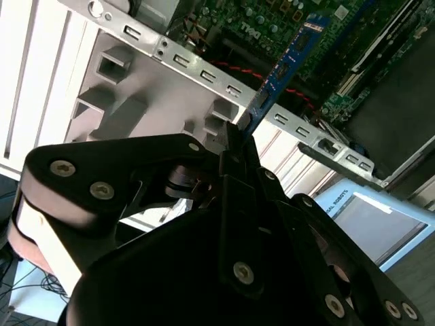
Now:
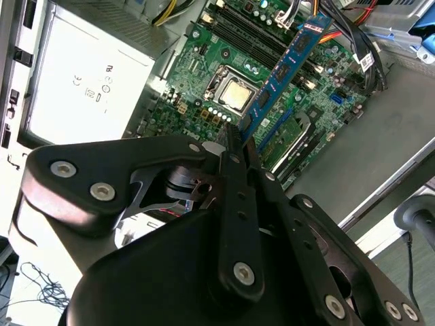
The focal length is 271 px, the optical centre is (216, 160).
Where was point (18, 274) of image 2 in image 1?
[21, 259]
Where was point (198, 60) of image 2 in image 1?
out of view
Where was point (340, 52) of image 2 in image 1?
out of view
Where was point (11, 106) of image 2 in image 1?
out of view
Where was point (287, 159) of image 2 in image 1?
[386, 38]
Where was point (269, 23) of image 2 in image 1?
out of view
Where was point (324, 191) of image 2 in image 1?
[422, 90]
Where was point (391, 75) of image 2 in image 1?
out of view
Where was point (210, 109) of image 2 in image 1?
out of view
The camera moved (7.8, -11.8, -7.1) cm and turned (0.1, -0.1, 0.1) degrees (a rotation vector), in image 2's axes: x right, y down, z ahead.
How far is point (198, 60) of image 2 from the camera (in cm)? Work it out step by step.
Match in image 1: out of view, so can't triangulate
Depth ~ 34.1 cm
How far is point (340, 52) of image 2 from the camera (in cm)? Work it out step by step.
Match in image 1: out of view, so can't triangulate
Depth ~ 33.2 cm
